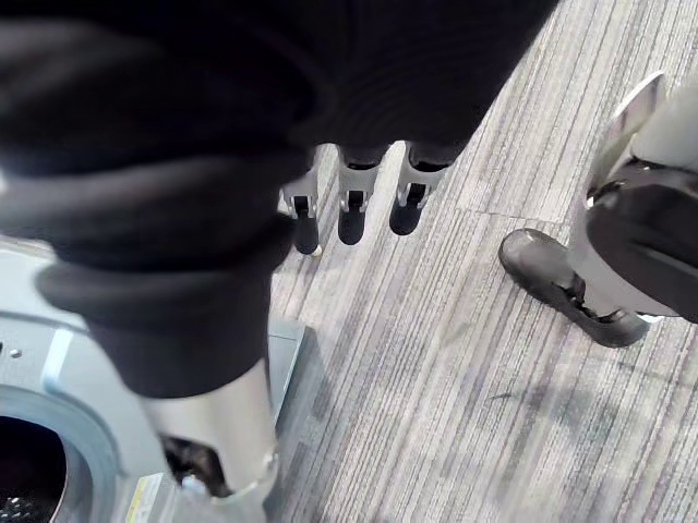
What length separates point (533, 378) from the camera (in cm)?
44.4

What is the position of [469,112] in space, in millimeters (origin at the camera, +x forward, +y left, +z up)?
(72, -29, 36)

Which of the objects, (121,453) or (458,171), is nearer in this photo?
(121,453)

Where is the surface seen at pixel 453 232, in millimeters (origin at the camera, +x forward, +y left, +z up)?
(532, -186, 69)

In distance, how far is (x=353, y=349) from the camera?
0.580 meters

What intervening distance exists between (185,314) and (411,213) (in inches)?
4.82

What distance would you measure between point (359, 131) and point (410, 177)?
0.068 metres

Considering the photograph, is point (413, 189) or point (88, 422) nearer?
point (413, 189)

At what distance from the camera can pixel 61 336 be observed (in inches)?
12.60

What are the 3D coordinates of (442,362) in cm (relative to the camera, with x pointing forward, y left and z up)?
(50.4, -16.0, -13.5)

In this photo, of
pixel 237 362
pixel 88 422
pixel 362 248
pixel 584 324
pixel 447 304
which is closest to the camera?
pixel 237 362

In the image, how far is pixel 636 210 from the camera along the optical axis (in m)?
0.172

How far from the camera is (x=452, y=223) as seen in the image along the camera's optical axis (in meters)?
0.536

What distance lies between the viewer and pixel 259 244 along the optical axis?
6.0 centimetres

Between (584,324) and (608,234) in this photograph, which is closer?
(608,234)

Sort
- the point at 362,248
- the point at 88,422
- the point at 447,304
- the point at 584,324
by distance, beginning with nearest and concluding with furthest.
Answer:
1. the point at 88,422
2. the point at 584,324
3. the point at 447,304
4. the point at 362,248

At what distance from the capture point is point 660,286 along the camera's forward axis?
0.190 metres

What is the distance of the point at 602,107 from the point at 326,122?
0.585 metres

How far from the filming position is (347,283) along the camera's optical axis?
61.3 cm

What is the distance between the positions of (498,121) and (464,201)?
13.9 centimetres

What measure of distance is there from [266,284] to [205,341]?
0.051 ft

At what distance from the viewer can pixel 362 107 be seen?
6.1 cm

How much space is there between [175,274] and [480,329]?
50.0 cm
